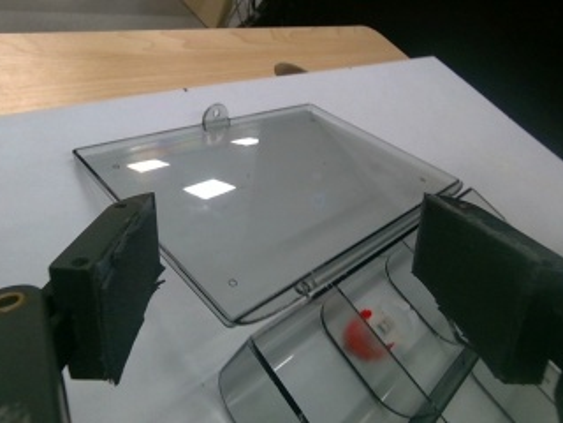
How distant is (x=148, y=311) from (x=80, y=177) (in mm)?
75

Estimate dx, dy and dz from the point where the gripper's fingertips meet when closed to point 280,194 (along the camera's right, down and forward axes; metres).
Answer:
(-0.001, -0.011, 0.103)

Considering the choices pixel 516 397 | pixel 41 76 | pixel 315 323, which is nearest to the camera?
pixel 315 323

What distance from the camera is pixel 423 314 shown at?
21.6 centimetres

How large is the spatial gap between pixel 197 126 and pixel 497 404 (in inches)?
8.70

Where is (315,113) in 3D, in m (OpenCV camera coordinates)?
(0.026, -0.076, 0.301)

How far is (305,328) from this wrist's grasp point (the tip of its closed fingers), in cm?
8.5

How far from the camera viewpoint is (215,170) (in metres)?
0.215

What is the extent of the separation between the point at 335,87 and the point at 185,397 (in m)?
0.289

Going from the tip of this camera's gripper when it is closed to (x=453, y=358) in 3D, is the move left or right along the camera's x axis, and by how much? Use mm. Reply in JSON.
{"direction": "right", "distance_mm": 89}

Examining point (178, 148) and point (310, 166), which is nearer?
point (178, 148)

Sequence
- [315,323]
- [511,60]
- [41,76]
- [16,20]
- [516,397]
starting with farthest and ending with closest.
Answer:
[16,20], [511,60], [41,76], [516,397], [315,323]

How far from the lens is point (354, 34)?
1.666 feet

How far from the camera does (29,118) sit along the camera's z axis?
0.602 ft

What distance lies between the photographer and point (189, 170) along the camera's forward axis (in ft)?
0.680

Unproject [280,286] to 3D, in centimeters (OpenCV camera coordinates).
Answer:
(-0.1, 2.7, 13.7)

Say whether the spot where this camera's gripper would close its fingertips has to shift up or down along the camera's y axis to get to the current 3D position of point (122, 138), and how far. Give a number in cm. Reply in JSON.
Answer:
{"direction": "up", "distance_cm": 4.2}

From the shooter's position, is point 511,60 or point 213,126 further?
point 511,60

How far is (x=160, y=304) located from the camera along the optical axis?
0.156 meters

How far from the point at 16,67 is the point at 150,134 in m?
0.108

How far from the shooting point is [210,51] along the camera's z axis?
1.111ft

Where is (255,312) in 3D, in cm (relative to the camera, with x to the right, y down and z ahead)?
(-0.8, 3.3, 12.3)

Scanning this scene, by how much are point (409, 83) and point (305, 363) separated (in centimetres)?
34.8

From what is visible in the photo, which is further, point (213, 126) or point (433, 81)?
point (433, 81)

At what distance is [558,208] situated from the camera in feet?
1.242

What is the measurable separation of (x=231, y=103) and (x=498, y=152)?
0.289m

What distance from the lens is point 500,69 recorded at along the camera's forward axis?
0.850 metres
